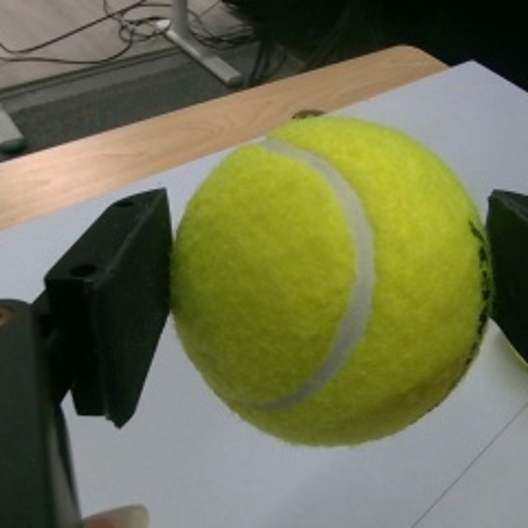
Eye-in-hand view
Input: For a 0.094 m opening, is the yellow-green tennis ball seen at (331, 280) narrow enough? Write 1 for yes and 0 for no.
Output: 1
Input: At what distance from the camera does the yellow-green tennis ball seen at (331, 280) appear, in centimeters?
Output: 8.0 cm.
